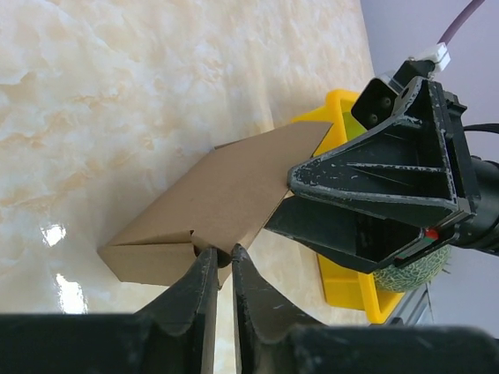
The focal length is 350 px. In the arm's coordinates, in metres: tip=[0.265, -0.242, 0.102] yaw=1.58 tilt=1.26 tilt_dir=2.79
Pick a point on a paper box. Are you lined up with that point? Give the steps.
Paper box: at (217, 198)
Spot straight below the gripper: (160, 262)
Error right in the image ~ 0.019 m
Error up in the image ~ 0.034 m
Image right, in the arm's axes = (cos(yaw), sin(yaw)) = (cos(1.58), sin(1.58)) = (-0.009, 1.000)
Image up, in the arm's axes = (-sin(yaw), cos(yaw)) = (-1.000, -0.009)
Move = error right * image right + error up * image up = 0.019 * (-0.009, 1.000) + 0.034 * (-1.000, -0.009) = (-0.034, 0.019) m
Goal = tip + move = (0.265, -0.242) + (-0.034, 0.019) = (0.231, -0.223) m
Length of the move = sqrt((-0.034)**2 + 0.019**2) = 0.039 m
Lined up (within 0.02 m)? 0.039 >= 0.02, so no
